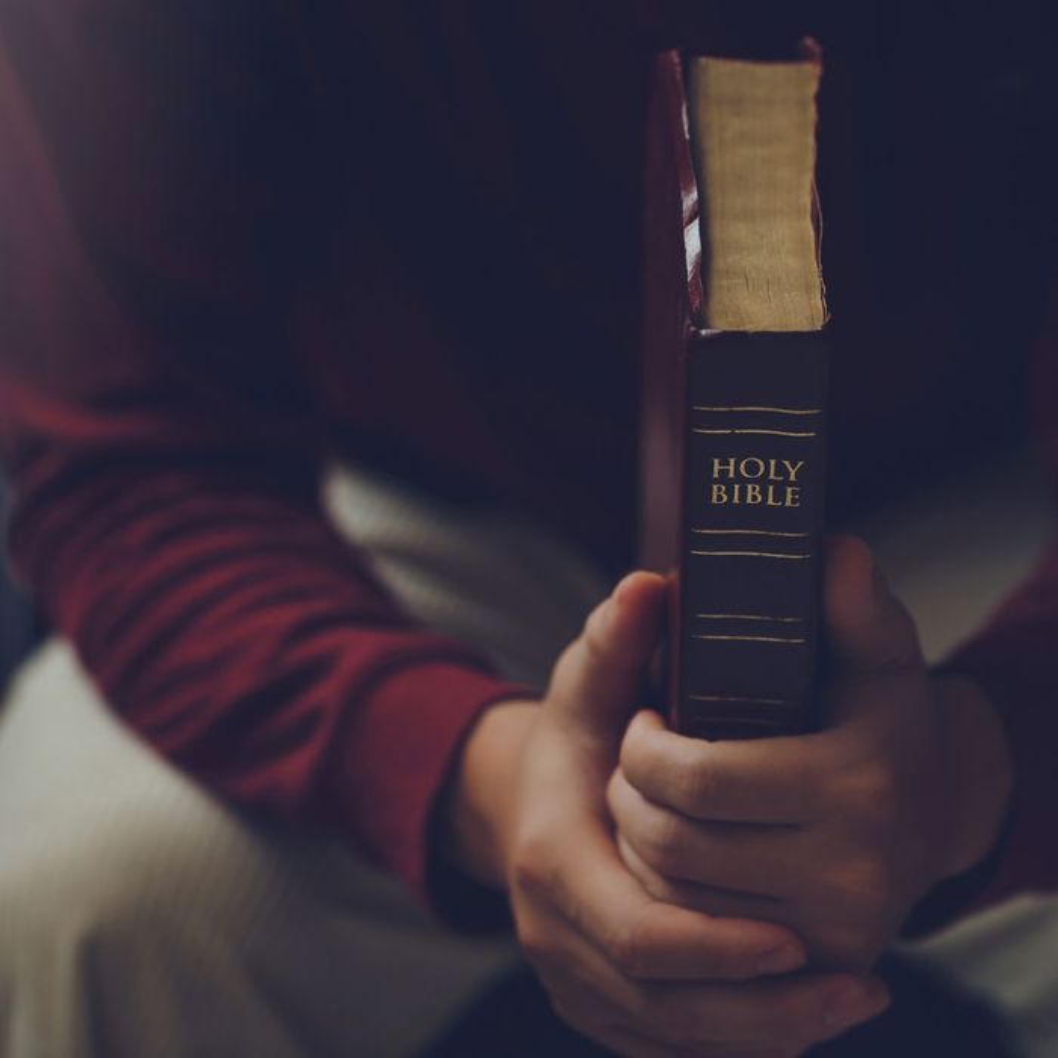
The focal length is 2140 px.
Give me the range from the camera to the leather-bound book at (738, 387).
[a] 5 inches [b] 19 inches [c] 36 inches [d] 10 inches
b
